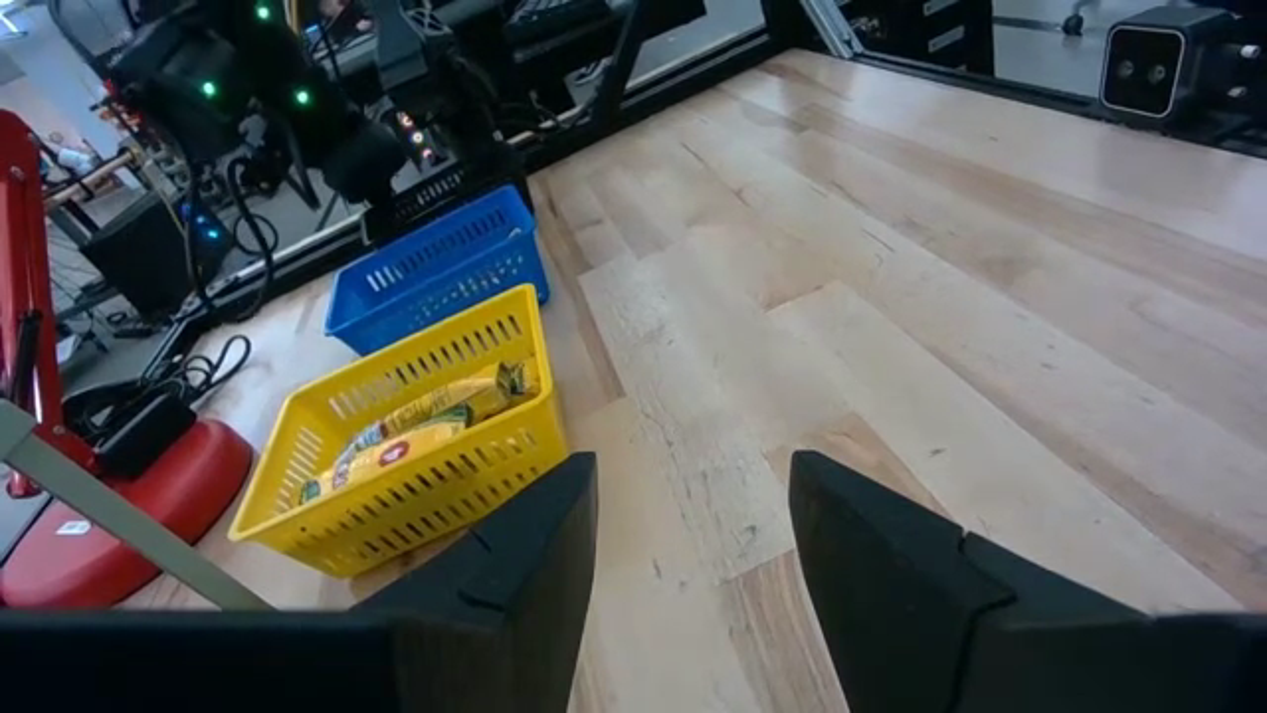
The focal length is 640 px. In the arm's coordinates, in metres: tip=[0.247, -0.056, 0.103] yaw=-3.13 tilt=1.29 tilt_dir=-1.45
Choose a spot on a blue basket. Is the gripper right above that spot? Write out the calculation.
Blue basket: at (438, 288)
Where the gripper would land: below the picture
Offset right in the picture: about -0.178 m
Offset up in the picture: about 0.285 m
Picture right, in the arm's axes = (cos(yaw), sin(yaw)) = (cos(-3.13), sin(-3.13)) = (-1.000, -0.012)
Picture up, in the arm's axes = (-sin(yaw), cos(yaw)) = (0.012, -1.000)
Move = offset right * picture right + offset up * picture up = -0.178 * (-1.000, -0.012) + 0.285 * (0.012, -1.000) = (0.181, -0.283) m
New position = tip + move = (0.247, -0.056) + (0.181, -0.283) = (0.428, -0.339) m
Length of the move = sqrt(0.181^2 + (-0.283)^2) = 0.336 m
Lined up (within 0.02 m)? 0.336 >= 0.02, so no
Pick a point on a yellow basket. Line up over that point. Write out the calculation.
Yellow basket: at (428, 496)
Where the gripper would land: below the picture
Offset right in the picture: about -0.148 m
Offset up in the picture: about 0.117 m
Picture right, in the arm's axes = (cos(yaw), sin(yaw)) = (cos(-3.13), sin(-3.13)) = (-1.000, -0.012)
Picture up, in the arm's axes = (-sin(yaw), cos(yaw)) = (0.012, -1.000)
Move = offset right * picture right + offset up * picture up = -0.148 * (-1.000, -0.012) + 0.117 * (0.012, -1.000) = (0.149, -0.115) m
New position = tip + move = (0.247, -0.056) + (0.149, -0.115) = (0.396, -0.171) m
Length of the move = sqrt(0.149^2 + (-0.115)^2) = 0.188 m
Already lined up (within 0.02 m)? 0.188 >= 0.02, so no
